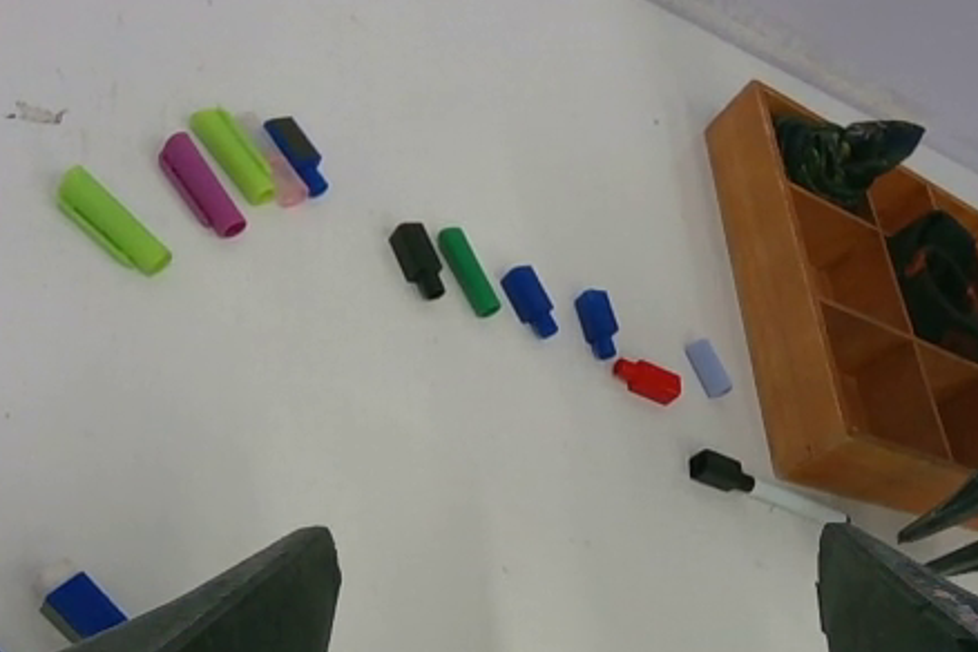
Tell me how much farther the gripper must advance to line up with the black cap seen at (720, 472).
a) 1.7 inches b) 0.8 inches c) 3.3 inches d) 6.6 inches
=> d
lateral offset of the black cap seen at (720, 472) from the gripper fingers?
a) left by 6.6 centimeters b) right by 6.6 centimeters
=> b
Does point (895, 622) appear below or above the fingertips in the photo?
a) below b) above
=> a
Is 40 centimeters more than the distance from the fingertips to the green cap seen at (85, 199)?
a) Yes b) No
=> a
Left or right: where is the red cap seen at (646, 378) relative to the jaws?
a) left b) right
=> b
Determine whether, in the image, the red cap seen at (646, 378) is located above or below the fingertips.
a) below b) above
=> b
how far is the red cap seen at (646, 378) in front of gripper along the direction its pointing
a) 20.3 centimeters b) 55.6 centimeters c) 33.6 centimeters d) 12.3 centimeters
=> a
